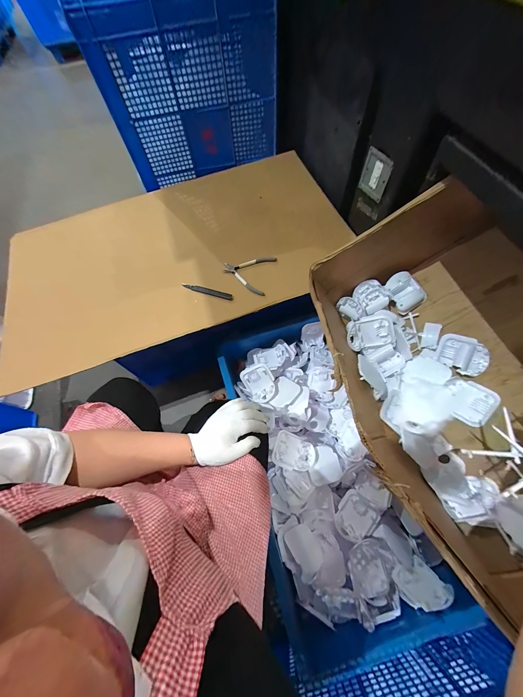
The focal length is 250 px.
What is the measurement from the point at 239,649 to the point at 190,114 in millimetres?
1116

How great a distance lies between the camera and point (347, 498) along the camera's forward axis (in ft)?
2.188

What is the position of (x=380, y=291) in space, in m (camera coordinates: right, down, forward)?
(0.310, -0.149, 0.654)

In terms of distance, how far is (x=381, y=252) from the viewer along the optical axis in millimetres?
617

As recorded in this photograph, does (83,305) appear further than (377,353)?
Yes

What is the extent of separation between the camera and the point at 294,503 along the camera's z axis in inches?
25.62

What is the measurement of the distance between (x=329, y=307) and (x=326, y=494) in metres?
0.502

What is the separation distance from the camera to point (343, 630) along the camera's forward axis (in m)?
0.555

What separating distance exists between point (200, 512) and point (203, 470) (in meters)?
0.066

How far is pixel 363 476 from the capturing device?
698mm

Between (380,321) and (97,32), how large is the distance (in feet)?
3.083

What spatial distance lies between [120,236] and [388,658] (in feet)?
4.401

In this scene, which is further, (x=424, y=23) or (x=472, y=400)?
(x=472, y=400)

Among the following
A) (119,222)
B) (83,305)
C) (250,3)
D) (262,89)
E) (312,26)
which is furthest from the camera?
(83,305)

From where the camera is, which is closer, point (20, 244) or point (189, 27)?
point (189, 27)

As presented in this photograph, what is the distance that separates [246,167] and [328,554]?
1162 millimetres

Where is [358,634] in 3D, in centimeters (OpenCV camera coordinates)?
(20.3, 60.1, 53.0)

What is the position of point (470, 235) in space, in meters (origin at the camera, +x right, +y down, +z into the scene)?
(0.502, -0.270, 0.605)

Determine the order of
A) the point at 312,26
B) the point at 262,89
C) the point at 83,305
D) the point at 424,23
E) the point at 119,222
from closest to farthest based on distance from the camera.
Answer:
the point at 424,23
the point at 312,26
the point at 262,89
the point at 119,222
the point at 83,305

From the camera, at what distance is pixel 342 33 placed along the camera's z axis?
1.841 ft

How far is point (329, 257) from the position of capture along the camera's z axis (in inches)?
22.39

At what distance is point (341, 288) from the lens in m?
0.680

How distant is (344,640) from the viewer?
1.744ft
